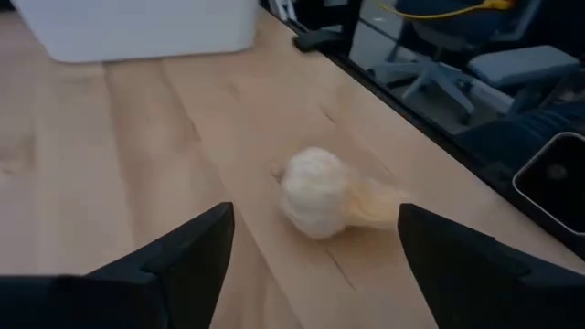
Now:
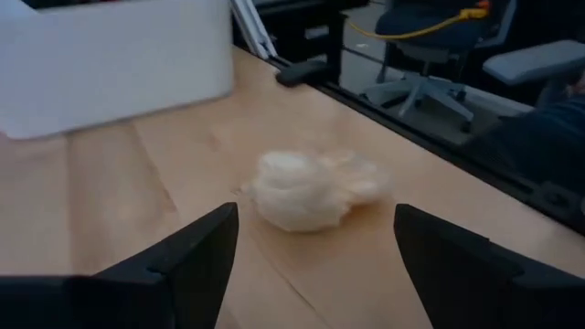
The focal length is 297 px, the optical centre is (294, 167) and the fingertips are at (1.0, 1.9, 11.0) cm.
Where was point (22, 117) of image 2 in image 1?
[68, 43]
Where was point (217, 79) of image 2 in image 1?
[240, 35]
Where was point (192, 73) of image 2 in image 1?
[220, 26]
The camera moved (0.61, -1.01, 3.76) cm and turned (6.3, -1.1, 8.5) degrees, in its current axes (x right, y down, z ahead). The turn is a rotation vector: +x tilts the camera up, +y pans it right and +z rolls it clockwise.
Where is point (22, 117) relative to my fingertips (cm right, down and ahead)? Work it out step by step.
In image 1: (68, 43)
Lens distortion: small
Without the rotation = (68, 43) rotated by (-6.3, 1.1, -8.5) degrees = (71, 113)
Disparity in x = 71 - 22 = 49 px
Pixels from centre = 71 - 294 = -223 px
Depth = (focal length * move right - pixels from centre * move ahead) / disparity = (297 * 0.61 - (-223) * 3.76) / 49 = (181.17 - (-838.48)) / 49 = 1019.65 / 49 = 20.8 cm
Right of the camera ~ -19.3 cm
Down from the camera ~ -3.5 cm
From the fingertips = (right, down, depth) - fingertips = (-19.3, -3.5, 20.8) - (1.0, 1.9, 11.0) = (-20.3, -5.4, 9.8) cm
Would closing now pinch that exact spot? no
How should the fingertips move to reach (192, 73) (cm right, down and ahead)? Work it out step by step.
In image 1: (220, 26)
Lens distortion: small
Without the rotation = (220, 26) rotated by (-6.3, 1.1, -8.5) degrees = (212, 76)
Disparity in x = 212 - 192 = 20 px
Pixels from centre = 212 - 294 = -82 px
Depth = (focal length * move right - pixels from centre * move ahead) / disparity = (297 * 0.61 - (-82) * 3.76) / 20 = (181.17 - (-308.32)) / 20 = 489.49 / 20 = 24.5 cm
Right of the camera = (x - centre x) * depth / focal length = (192 - 294) * 24.5 / 297 = -8.4 cm
Down from the camera = (y - centre y) * depth / focal length = (73 - 167) * 24.5 / 297 = -7.8 cm
From the fingertips = (right, down, depth) - fingertips = (-8.4, -7.8, 24.5) - (1.0, 1.9, 11.0) = (-9.4, -9.7, 13.5) cm
Would closing now pinch that exact spot? no
